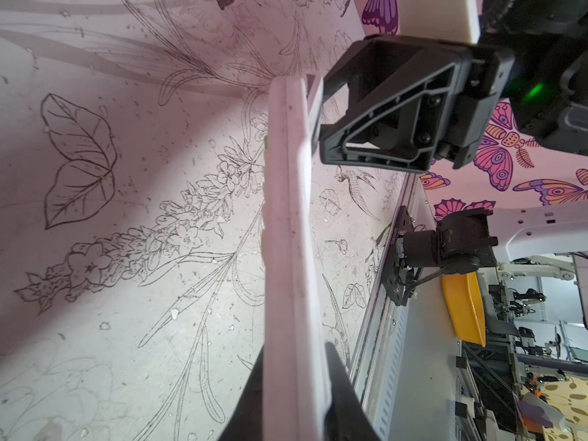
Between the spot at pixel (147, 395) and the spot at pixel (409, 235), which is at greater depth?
the spot at pixel (409, 235)
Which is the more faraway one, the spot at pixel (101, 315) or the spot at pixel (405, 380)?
the spot at pixel (405, 380)
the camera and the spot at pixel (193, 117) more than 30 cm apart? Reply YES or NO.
NO
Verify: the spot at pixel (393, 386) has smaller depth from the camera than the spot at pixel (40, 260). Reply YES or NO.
NO
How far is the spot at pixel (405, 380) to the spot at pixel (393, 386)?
5.7 cm
